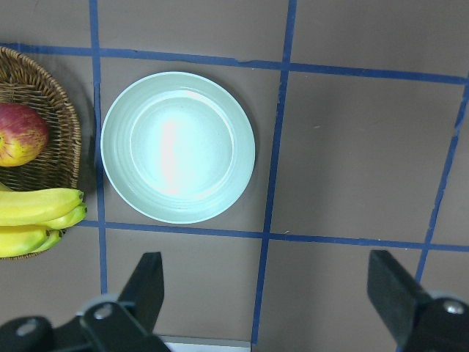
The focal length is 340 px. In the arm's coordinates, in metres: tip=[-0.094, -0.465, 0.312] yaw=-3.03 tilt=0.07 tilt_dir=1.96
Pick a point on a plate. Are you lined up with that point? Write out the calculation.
Plate: pixel (178, 148)
Spot straight below the gripper: (250, 144)
Error right in the image ≈ -0.095 m
Error up in the image ≈ -0.005 m
Image right, in the arm's axes = (cos(yaw), sin(yaw)) = (cos(-3.03), sin(-3.03)) = (-0.994, -0.111)
Image up, in the arm's axes = (-sin(yaw), cos(yaw)) = (0.111, -0.994)
Move = error right * image right + error up * image up = -0.095 * (-0.994, -0.111) + (-0.005) * (0.111, -0.994) = (0.094, 0.016) m
Goal = tip + move = (-0.094, -0.465) + (0.094, 0.016) = (0.000, -0.449) m
Distance to move = sqrt(0.094^2 + 0.016^2) = 0.095 m
Lined up (within 0.02 m)? 0.095 >= 0.02, so no
